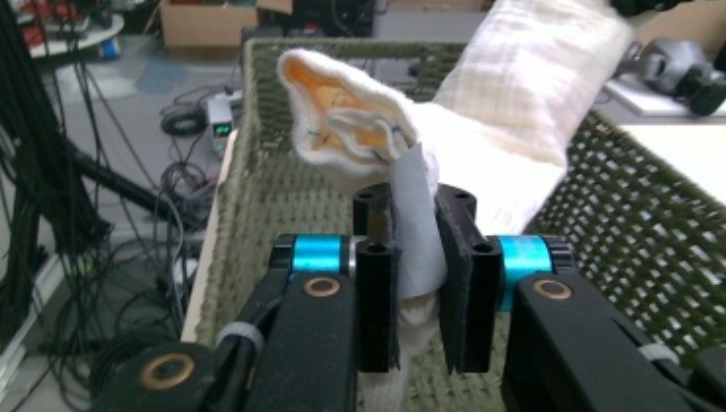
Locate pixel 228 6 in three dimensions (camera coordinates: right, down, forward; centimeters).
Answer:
(-74.3, -110.2, 234.1)

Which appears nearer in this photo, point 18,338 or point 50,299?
point 18,338

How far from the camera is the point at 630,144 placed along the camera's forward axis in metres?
0.273

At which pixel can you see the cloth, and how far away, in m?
(524, 93), 0.207 m

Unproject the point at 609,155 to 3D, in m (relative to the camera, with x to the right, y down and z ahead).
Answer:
(0.172, -0.035, 0.293)

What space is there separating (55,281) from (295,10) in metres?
2.043

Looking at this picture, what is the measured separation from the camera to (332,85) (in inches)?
4.86

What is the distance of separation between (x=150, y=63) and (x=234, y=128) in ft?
3.893

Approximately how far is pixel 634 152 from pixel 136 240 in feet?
4.025

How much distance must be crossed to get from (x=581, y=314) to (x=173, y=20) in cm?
266.8

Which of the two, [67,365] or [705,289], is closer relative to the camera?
[705,289]

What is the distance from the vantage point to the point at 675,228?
9.58 inches

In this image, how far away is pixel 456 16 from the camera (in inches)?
75.66

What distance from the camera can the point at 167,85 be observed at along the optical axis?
2.196 meters

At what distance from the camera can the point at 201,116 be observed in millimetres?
1883

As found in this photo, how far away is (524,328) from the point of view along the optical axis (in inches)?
2.65

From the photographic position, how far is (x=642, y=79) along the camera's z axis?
239.2cm

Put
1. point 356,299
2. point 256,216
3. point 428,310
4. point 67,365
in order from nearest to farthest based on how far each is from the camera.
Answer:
point 356,299
point 428,310
point 256,216
point 67,365
